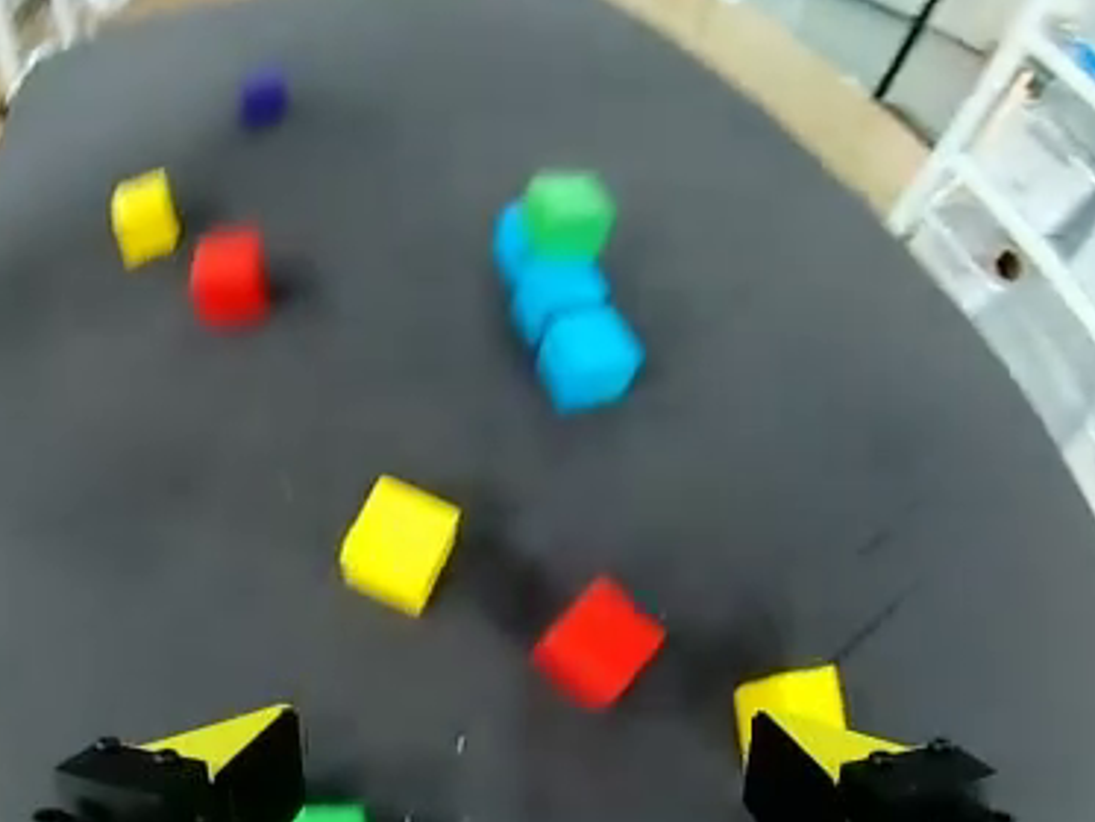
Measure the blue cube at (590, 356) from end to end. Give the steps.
True size ≈ 4.4 cm
Edge pixels: (542, 381), (634, 335)
Size in the image = √((634 − 542)² + (381 − 335)²) = 103 px
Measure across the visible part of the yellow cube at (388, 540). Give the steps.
True size ≈ 3.2 cm
Edge pixels: (354, 524), (442, 565)
Size in the image = √((442 − 354)² + (565 − 524)²) = 97 px
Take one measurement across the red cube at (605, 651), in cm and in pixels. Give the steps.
True size ≈ 3.0 cm
Edge pixels: (565, 616), (633, 676)
Size in the image = √((633 − 565)² + (676 − 616)²) = 91 px
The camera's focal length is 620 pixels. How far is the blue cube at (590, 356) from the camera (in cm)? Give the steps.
Distance = focal length × true size / size in the image = 620 × 4.4 / 103 = 26.5 cm
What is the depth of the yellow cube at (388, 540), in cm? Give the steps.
Distance = focal length × true size / size in the image = 620 × 3.2 / 97 = 20.5 cm
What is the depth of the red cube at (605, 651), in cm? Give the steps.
Distance = focal length × true size / size in the image = 620 × 3.0 / 91 = 20.4 cm
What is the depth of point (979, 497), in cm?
30.8
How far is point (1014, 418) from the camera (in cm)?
35.4
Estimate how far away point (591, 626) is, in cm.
19.7
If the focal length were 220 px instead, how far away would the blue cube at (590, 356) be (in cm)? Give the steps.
Distance = focal length × true size / size in the image = 220 × 4.4 / 103 = 9.4 cm
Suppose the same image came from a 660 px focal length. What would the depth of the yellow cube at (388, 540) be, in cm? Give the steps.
Distance = focal length × true size / size in the image = 660 × 3.2 / 97 = 21.8 cm
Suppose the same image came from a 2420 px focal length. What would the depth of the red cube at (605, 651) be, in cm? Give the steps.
Distance = focal length × true size / size in the image = 2420 × 3.0 / 91 = 79.8 cm
